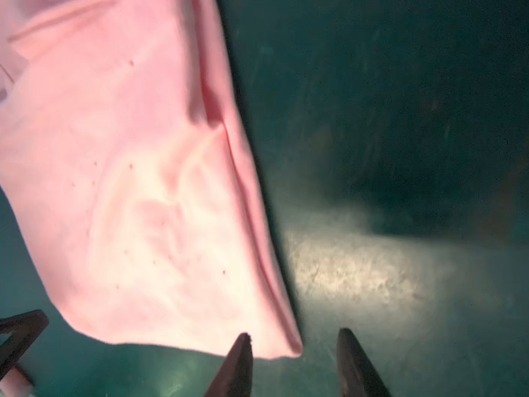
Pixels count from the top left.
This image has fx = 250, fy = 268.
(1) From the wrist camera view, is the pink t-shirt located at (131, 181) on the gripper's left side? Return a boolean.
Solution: True
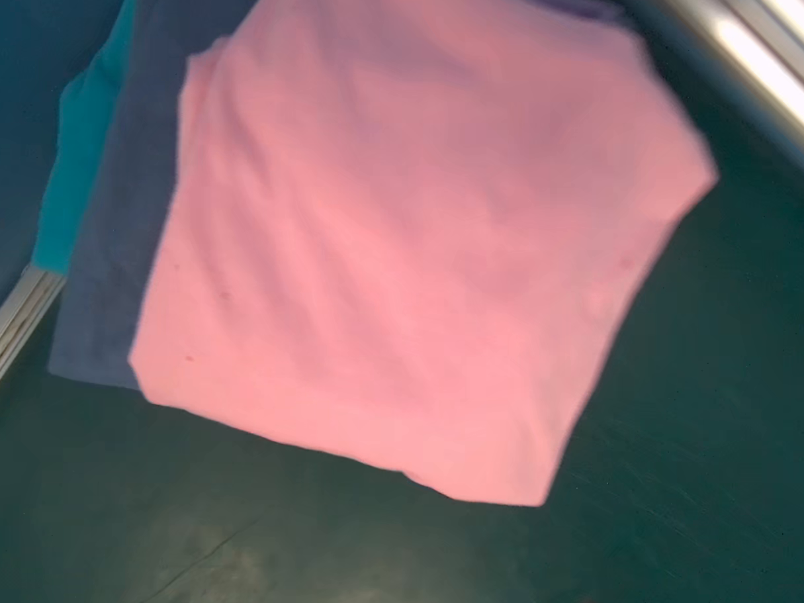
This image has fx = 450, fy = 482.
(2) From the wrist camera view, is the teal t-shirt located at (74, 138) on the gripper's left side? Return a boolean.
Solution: True
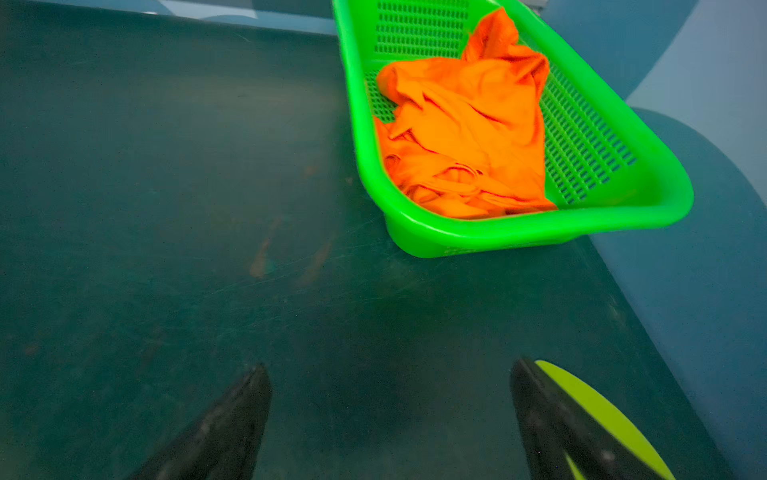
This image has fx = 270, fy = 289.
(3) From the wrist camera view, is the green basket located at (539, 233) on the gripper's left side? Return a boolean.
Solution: False
